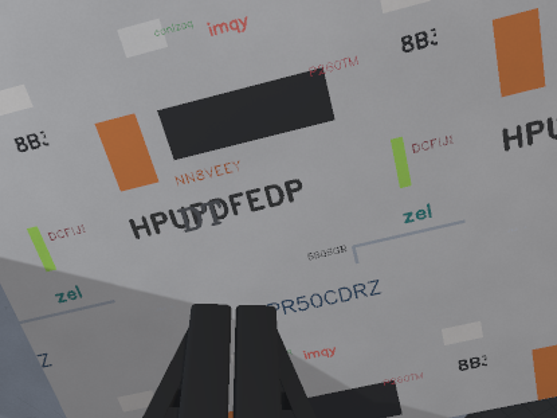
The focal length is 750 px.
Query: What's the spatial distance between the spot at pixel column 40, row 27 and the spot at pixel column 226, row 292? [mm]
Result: Looks like 114 millimetres.
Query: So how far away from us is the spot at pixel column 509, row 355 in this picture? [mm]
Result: I'd say 300 millimetres.
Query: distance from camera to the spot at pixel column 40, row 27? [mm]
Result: Close to 236 millimetres.
